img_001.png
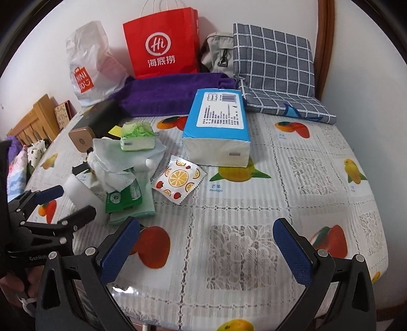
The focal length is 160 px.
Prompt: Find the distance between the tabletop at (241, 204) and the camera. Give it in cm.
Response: 19.4

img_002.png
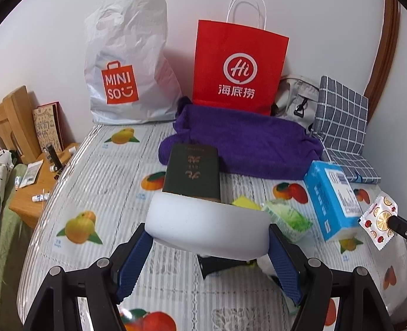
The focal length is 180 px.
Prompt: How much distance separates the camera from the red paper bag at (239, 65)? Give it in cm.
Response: 39.8

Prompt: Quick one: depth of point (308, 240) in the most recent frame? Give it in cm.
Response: 25.1

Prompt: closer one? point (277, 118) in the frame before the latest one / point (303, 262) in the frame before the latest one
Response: point (303, 262) in the frame before the latest one

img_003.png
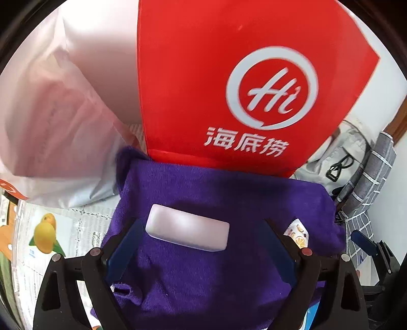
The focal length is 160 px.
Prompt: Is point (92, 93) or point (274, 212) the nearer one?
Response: point (92, 93)

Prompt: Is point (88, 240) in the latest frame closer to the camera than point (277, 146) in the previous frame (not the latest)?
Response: Yes

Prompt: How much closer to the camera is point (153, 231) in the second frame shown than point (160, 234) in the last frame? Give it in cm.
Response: 4.0

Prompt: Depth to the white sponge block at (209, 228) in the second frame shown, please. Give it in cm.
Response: 9.8

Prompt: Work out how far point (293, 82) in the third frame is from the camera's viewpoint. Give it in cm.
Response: 9.4

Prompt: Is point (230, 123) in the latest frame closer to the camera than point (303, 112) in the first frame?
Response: Yes

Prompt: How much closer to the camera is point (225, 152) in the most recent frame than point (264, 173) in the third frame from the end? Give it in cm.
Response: 4.7

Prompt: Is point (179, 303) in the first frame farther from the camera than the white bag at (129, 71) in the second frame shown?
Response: No

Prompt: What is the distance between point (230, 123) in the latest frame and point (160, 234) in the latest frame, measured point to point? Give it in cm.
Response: 12.4

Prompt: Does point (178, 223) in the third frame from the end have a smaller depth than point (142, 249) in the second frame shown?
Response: No

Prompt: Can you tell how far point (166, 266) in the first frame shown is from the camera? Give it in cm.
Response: 14.9

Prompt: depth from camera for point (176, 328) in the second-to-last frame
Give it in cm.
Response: 15.2

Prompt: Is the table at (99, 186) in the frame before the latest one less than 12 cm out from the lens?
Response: No

